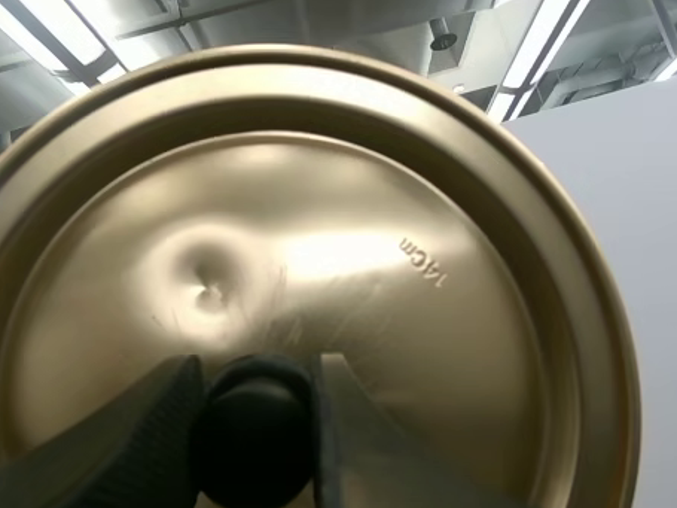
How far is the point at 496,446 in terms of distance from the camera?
15.0cm

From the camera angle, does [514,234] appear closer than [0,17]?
Yes

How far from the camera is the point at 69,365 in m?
0.15

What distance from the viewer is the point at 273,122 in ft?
0.51

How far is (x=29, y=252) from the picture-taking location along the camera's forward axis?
0.482ft

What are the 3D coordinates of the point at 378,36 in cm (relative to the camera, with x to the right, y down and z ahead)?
(19.7, -107.5, 283.1)

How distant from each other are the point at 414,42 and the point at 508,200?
9.913 ft

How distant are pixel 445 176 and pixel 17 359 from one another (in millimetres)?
122

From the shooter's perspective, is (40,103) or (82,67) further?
(40,103)

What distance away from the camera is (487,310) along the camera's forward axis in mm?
153

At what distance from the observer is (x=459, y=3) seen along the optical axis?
249.2 centimetres

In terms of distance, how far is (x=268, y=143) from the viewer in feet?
0.51

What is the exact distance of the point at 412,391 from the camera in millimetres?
150

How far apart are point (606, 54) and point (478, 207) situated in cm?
494.1

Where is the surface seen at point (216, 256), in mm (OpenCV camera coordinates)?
(-32, 1, 151)

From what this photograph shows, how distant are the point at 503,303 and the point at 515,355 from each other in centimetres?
1.4

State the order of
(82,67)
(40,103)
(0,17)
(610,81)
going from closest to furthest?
(0,17)
(82,67)
(40,103)
(610,81)

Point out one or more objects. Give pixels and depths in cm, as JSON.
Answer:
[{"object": "black knob", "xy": [253, 449], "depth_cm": 11.6}]
